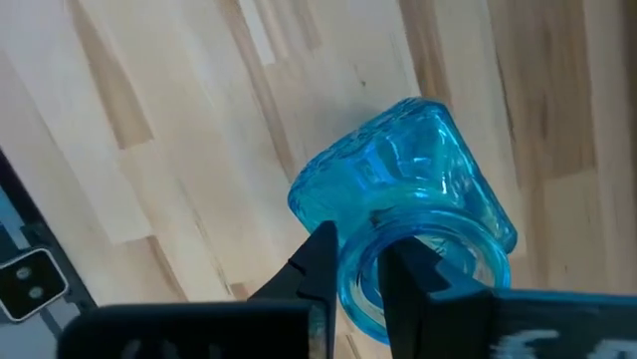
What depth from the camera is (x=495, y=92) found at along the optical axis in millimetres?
184

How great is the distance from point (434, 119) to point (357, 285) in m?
0.060

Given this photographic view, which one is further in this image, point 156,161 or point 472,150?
point 156,161

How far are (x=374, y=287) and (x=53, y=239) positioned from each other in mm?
305

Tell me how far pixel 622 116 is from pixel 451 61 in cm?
9.8

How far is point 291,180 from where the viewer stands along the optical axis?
222mm

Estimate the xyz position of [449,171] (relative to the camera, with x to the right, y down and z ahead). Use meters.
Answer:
(0.042, -0.003, 0.107)

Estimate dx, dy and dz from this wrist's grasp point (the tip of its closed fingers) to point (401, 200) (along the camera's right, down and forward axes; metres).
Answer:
(0.014, -0.012, -0.006)

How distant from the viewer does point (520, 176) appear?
7.73 inches

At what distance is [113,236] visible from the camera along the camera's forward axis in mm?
264

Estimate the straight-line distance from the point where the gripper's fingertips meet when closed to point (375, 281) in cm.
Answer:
1.8

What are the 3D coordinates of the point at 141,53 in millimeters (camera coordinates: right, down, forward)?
(-120, -82, 210)

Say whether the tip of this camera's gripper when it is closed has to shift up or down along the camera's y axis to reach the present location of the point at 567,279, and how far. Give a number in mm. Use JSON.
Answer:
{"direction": "down", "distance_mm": 48}

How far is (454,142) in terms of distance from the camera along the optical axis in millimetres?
109

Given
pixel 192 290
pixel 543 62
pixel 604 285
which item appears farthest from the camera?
pixel 192 290

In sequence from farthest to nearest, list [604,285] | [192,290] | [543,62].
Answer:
[192,290], [604,285], [543,62]

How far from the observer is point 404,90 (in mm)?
191

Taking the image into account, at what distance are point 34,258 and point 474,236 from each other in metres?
0.323

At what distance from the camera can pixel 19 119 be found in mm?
242

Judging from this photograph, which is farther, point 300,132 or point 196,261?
point 196,261

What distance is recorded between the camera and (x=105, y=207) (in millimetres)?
256

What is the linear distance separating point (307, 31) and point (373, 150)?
11.4 centimetres

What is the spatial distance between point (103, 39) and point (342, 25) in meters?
0.160

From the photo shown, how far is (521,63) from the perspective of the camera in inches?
6.97

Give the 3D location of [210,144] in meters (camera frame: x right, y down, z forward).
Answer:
(-0.079, -0.024, 0.223)

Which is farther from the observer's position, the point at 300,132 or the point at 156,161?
the point at 156,161

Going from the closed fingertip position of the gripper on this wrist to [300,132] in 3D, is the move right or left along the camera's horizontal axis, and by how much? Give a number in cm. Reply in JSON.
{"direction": "left", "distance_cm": 2.6}
